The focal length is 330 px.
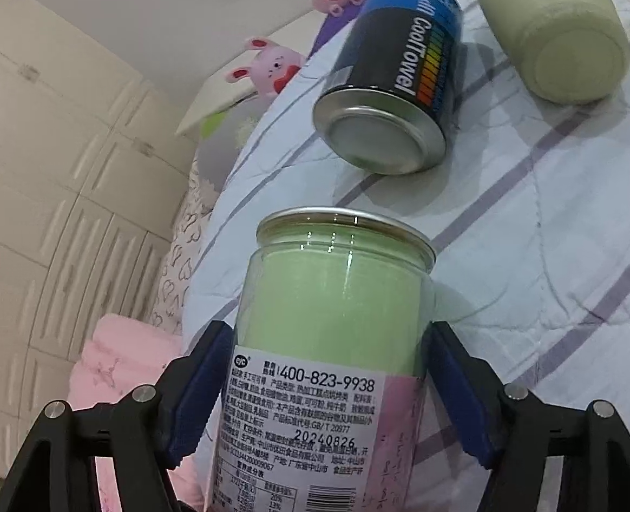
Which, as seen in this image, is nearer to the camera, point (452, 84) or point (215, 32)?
point (452, 84)

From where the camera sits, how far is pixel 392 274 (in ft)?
0.309

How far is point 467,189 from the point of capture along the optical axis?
0.138m

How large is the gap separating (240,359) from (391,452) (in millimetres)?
52

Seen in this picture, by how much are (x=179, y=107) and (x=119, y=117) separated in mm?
373

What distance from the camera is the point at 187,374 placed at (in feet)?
0.278

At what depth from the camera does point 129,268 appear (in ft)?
5.034

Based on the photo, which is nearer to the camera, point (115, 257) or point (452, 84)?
point (452, 84)

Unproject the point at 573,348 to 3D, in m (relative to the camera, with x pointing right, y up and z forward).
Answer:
(0.089, -0.033, 0.087)

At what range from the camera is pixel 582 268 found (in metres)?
0.094

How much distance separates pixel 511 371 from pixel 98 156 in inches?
70.81

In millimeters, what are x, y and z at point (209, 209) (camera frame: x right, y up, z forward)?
(-397, 173, 1211)

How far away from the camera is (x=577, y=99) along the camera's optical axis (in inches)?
4.20

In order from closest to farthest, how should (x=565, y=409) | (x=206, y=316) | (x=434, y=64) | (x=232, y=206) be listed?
(x=565, y=409) < (x=434, y=64) < (x=206, y=316) < (x=232, y=206)

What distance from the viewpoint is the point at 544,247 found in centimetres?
10.7

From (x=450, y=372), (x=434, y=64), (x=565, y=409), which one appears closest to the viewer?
(x=565, y=409)

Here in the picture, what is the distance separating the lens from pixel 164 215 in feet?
5.507

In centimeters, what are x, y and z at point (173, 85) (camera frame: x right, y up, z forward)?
(-79.1, 92.5, 155.5)

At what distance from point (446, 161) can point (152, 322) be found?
4.303 feet

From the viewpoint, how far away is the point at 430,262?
106 millimetres

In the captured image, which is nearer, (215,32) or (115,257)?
(215,32)

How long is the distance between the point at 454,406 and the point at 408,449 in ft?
0.071

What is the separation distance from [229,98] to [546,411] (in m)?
1.271
